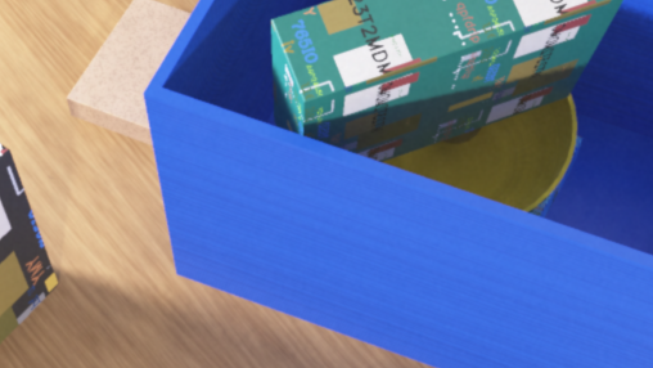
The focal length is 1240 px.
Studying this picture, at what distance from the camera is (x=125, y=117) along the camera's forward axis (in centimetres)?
95.3

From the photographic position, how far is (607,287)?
27.55 inches

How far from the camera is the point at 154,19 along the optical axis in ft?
3.30

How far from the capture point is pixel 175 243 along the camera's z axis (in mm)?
868

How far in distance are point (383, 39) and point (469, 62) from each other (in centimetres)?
5.8

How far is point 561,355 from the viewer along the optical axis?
2.581 feet

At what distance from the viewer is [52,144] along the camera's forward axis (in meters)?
0.97

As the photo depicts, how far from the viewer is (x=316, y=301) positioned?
0.86 meters

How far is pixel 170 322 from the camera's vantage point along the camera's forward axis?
2.914 ft

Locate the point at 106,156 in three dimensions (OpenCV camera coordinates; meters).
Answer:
(-0.168, -0.021, 0.963)

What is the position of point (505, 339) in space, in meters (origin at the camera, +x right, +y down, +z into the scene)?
(0.116, 0.101, 0.797)

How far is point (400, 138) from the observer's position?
80.8cm

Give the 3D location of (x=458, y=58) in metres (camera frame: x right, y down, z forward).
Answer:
(0.076, -0.072, 0.708)
